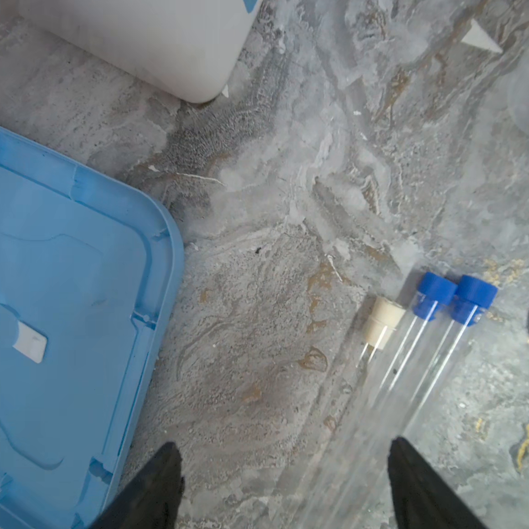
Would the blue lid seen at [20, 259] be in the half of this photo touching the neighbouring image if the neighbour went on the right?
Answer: no
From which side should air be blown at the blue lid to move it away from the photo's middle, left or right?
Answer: right
